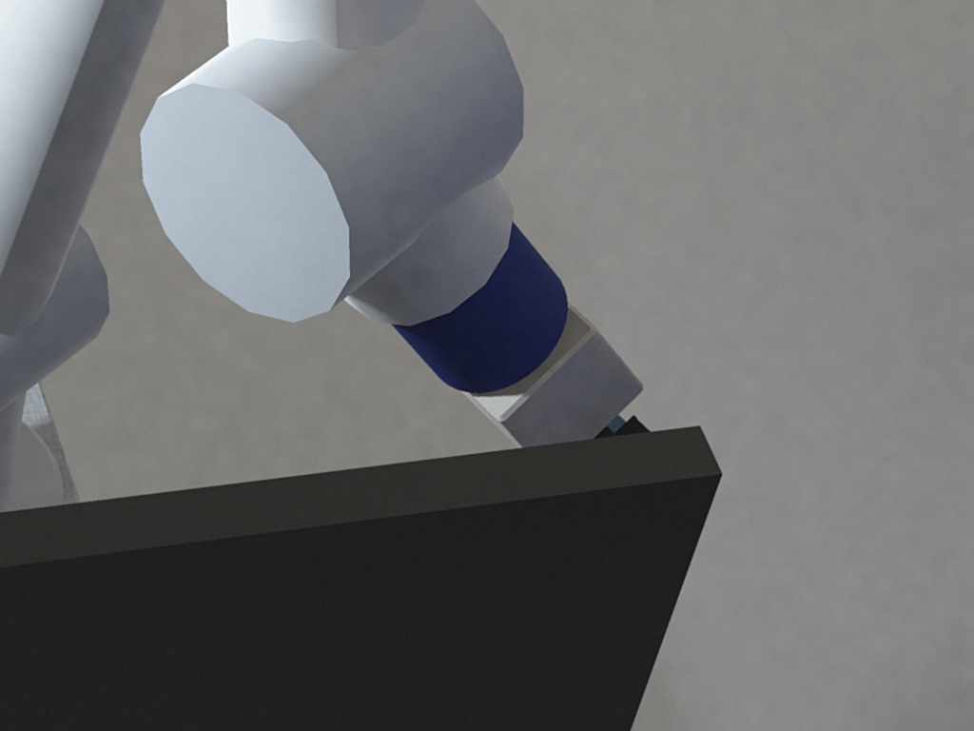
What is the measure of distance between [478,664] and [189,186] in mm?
211

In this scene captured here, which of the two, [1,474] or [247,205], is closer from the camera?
[247,205]

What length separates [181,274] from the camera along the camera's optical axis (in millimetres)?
3150

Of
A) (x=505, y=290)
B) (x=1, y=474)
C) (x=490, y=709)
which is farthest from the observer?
(x=1, y=474)

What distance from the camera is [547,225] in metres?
3.268

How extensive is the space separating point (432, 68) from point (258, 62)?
6.1 centimetres

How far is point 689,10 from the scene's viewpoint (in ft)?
11.431

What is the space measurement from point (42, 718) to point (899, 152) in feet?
7.466

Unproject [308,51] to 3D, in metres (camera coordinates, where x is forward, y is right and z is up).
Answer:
(1.341, -0.060, 0.105)

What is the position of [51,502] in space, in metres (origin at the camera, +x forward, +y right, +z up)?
(1.867, -0.204, -0.064)

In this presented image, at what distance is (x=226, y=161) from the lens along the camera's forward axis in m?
1.344

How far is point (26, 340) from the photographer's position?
1.752 metres

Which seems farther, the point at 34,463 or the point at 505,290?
the point at 34,463

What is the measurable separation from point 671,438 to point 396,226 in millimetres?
162

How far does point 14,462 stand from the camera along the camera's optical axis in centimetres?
184.4

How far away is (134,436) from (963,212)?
0.777m

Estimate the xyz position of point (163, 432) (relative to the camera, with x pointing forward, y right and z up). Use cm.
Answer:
(303.4, -24.6, -5.1)

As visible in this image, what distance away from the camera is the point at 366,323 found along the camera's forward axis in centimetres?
315.3

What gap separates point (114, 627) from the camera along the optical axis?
118.5 centimetres

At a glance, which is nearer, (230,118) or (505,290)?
(230,118)

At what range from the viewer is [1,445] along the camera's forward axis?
1813 millimetres

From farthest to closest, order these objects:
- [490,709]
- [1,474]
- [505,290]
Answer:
[1,474]
[505,290]
[490,709]

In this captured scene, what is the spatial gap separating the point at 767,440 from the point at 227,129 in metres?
1.847
